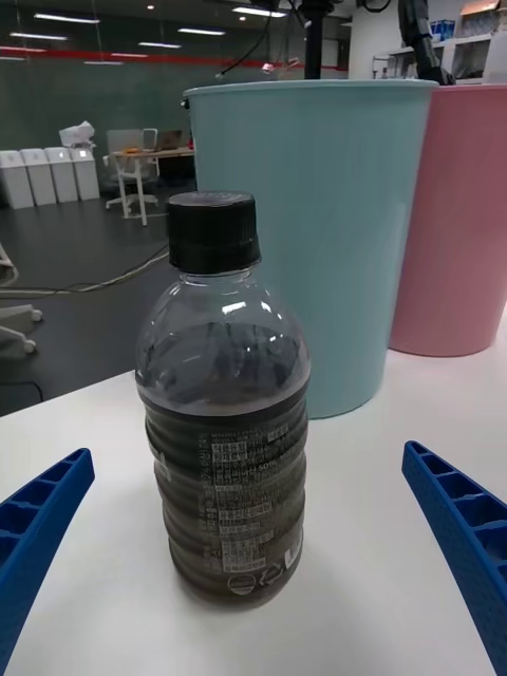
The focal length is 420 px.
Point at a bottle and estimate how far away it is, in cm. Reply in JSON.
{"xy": [222, 383], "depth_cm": 13.5}
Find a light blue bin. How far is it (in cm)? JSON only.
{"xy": [333, 186], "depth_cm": 23.1}
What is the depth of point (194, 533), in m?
0.170
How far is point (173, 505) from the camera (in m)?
0.169
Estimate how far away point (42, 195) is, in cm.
550.3
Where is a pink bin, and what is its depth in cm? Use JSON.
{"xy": [453, 285], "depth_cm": 35.6}
